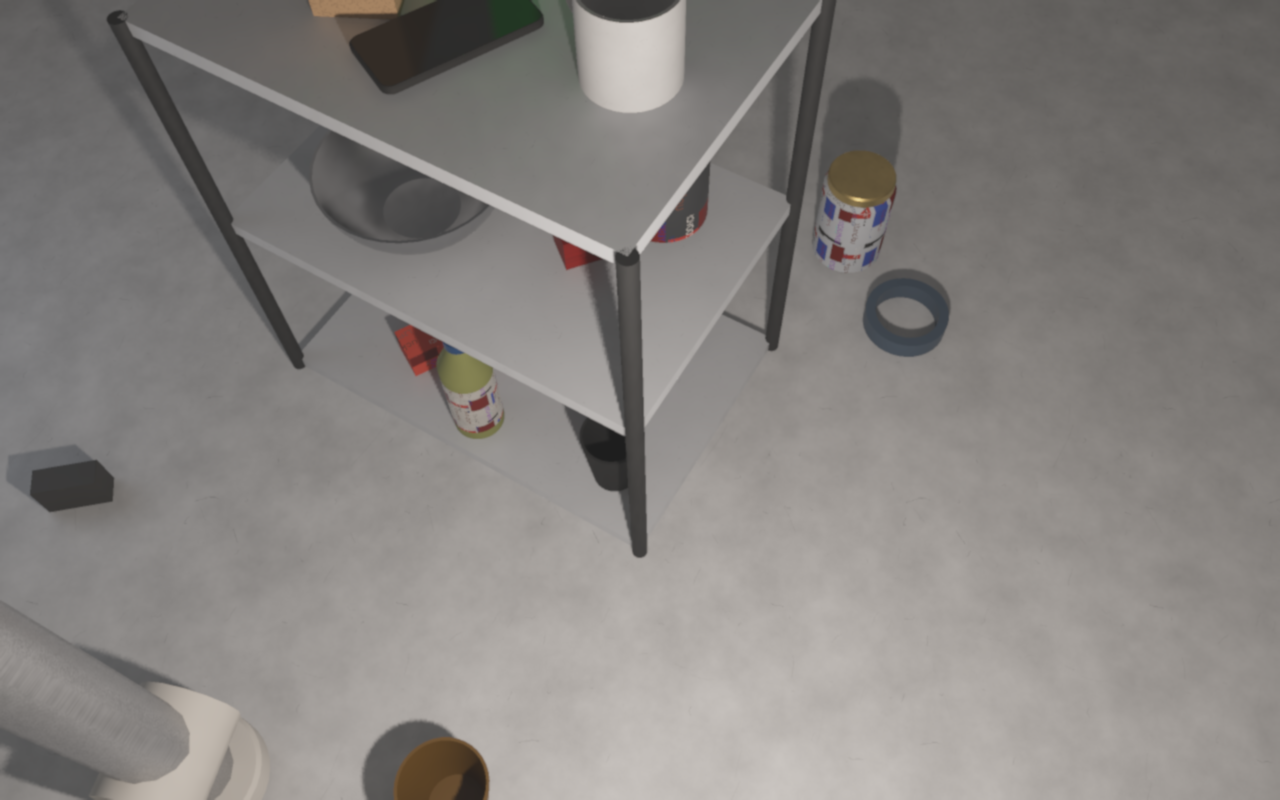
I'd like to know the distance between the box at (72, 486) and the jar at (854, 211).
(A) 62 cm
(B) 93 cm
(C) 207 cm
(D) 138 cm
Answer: B
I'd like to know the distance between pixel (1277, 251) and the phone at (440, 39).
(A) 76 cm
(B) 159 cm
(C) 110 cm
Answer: C
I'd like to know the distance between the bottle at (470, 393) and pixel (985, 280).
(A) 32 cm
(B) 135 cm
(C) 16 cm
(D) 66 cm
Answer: D
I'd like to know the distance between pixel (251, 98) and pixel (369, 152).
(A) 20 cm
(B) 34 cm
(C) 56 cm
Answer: C
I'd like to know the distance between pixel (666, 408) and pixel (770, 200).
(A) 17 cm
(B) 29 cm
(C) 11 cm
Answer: B
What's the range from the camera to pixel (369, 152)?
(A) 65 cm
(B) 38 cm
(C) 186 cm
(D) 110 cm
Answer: D
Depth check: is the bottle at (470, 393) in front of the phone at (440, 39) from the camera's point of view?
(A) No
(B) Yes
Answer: A
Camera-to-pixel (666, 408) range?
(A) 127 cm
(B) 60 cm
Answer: A
